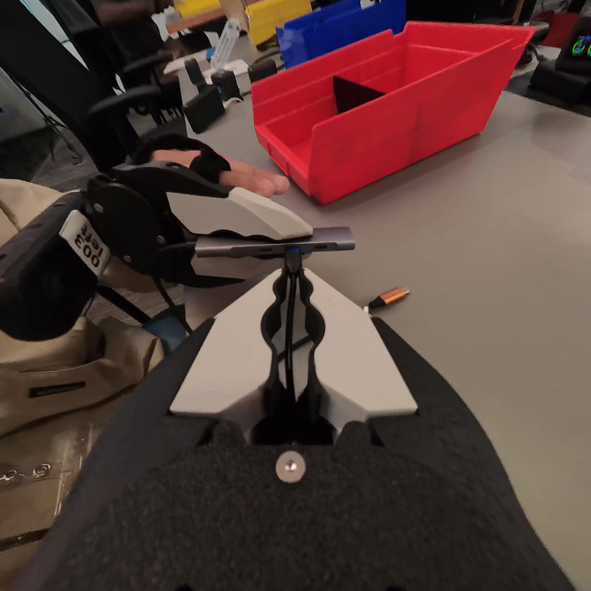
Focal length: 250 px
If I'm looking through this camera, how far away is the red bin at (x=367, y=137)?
11.2 in.

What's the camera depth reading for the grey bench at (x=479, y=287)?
8.9 in.

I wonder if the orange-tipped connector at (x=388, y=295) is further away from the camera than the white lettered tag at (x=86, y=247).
Yes.

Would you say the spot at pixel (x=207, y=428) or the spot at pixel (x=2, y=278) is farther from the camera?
The spot at pixel (x=2, y=278).

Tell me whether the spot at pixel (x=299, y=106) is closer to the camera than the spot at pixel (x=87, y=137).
Yes.

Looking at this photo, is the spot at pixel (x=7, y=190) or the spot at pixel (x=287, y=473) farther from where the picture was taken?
The spot at pixel (x=7, y=190).

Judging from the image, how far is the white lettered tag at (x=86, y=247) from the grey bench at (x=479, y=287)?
12.4 in.

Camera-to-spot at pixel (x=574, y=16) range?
63.4 in.

